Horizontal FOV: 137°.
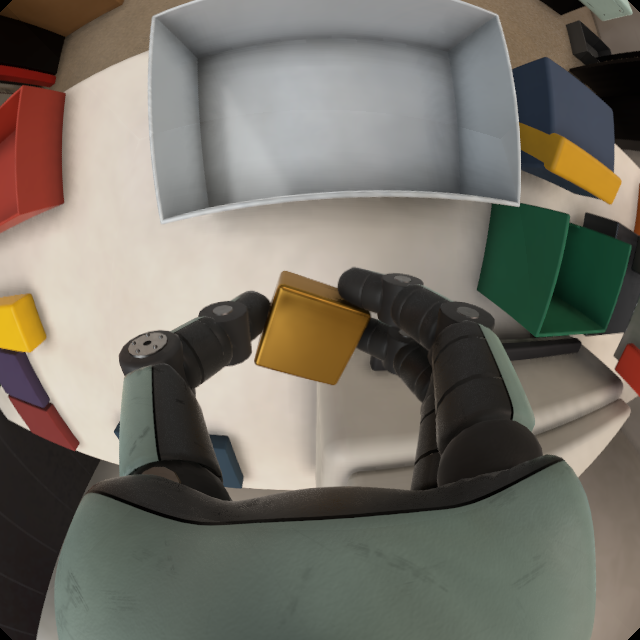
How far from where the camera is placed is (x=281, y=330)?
0.138m

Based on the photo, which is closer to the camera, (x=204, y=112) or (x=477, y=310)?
(x=477, y=310)

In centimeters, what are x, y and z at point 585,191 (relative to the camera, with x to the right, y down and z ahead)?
(31.2, -15.1, 17.6)

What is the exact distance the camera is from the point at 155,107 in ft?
0.434

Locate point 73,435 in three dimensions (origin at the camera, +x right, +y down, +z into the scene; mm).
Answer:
(-689, 323, 471)

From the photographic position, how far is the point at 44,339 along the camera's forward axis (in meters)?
0.320

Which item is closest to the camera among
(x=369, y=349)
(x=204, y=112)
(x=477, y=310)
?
(x=477, y=310)

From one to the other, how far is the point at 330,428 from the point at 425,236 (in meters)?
0.239

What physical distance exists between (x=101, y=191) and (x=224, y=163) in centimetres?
18.2

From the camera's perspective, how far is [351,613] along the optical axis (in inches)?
0.54

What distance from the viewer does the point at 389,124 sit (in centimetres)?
22.9

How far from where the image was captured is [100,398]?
40.3 centimetres

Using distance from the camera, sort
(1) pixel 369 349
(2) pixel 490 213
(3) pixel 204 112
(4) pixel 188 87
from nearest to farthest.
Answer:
(1) pixel 369 349 < (4) pixel 188 87 < (3) pixel 204 112 < (2) pixel 490 213

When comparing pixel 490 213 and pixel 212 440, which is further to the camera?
pixel 212 440

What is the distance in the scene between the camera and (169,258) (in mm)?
291

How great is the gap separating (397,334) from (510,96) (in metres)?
0.234

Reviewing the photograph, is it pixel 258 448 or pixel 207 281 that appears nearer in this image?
pixel 207 281

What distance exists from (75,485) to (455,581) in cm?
176.8

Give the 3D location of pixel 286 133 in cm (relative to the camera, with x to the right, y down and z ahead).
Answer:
(-3.5, -19.6, 23.2)

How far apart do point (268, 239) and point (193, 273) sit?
0.343ft

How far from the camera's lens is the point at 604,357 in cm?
43.3

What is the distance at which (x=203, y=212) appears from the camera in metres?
0.171

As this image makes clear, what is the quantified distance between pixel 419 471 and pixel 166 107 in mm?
287
